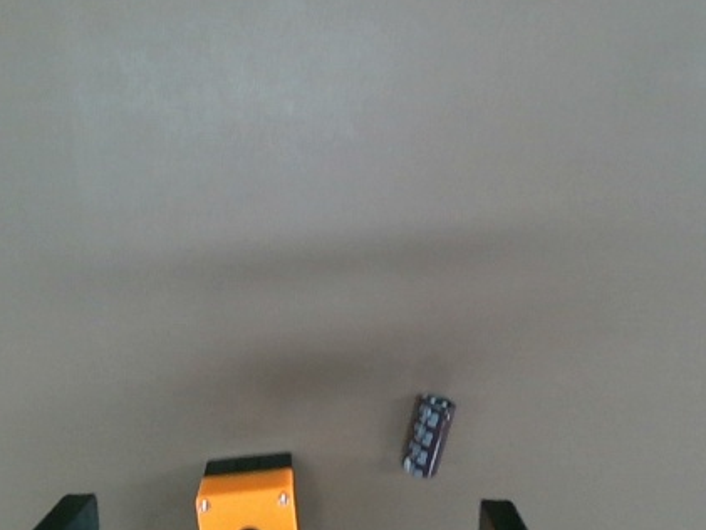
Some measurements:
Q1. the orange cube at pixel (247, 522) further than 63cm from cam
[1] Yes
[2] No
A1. 2

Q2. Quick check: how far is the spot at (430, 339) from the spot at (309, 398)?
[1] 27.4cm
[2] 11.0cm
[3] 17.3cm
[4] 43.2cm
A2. 2

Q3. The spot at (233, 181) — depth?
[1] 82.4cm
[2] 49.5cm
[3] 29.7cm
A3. 2

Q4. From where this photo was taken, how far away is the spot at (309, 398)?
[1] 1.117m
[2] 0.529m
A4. 2

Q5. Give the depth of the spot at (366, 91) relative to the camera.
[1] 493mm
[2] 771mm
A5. 1

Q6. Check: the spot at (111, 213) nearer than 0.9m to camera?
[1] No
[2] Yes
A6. 2

